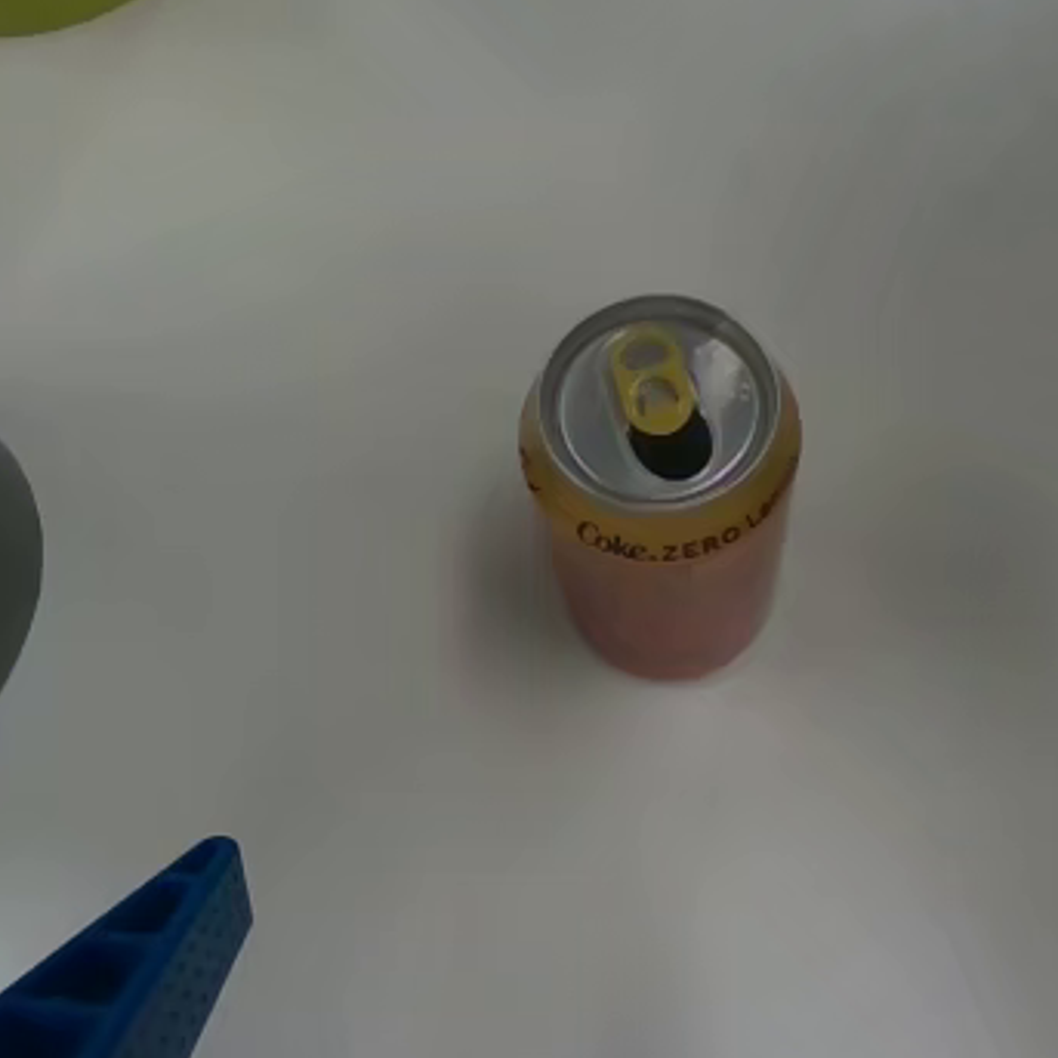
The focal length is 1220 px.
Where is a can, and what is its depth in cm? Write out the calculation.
Pixel: (661, 522)
Edges: (529, 488), (791, 488)
Apparent span = 791 - 529 = 262 px
Physical span ≈ 5.9 cm
Depth = focal length · physical span / apparent span = 1220 · 5.9 / 262 = 27.5 cm
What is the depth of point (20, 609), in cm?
37.3
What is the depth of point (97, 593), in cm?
38.2
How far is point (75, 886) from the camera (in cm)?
34.6
